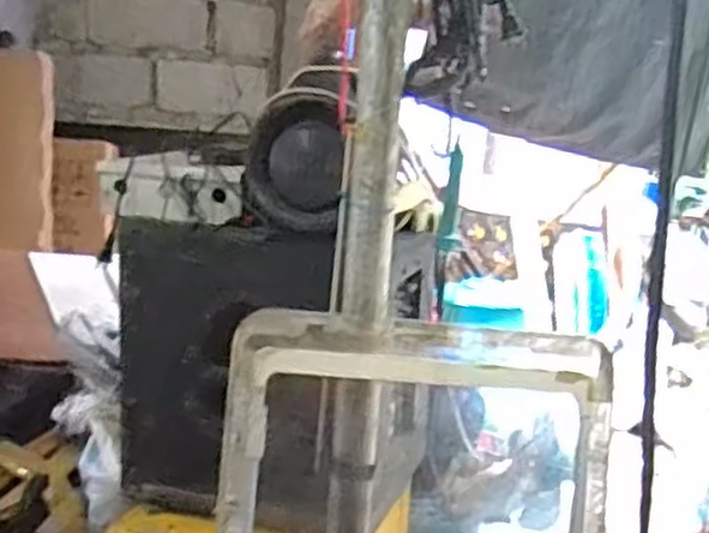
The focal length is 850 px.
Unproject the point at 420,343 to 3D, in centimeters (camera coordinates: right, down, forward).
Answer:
(6.9, 8.0, 87.7)

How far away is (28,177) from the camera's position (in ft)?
8.19

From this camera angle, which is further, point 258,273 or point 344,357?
point 258,273

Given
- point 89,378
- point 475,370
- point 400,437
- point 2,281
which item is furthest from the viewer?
point 2,281

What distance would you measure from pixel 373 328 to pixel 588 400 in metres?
0.23

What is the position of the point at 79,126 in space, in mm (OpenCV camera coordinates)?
(-881, -448, 2804)

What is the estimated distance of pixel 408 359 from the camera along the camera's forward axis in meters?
0.87

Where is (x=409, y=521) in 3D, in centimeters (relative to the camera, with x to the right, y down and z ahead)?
(10.4, 47.9, 157.4)

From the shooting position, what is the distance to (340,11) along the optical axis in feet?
3.56

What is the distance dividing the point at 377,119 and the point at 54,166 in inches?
74.89

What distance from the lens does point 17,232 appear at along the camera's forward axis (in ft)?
8.15

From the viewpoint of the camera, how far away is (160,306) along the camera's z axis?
1.20m

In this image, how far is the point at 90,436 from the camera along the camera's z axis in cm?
142.7

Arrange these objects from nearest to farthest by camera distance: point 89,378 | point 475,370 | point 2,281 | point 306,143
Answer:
point 475,370 → point 306,143 → point 89,378 → point 2,281

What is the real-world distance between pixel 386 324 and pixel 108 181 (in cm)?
57.5

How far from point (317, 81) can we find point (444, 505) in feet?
2.89

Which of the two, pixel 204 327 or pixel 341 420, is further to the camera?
pixel 204 327

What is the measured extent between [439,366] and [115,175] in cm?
63.2

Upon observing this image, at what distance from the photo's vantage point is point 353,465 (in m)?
0.92

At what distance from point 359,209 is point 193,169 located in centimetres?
41.9

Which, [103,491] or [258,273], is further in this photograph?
[103,491]

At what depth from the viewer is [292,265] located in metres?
1.16

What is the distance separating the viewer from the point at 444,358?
871 mm
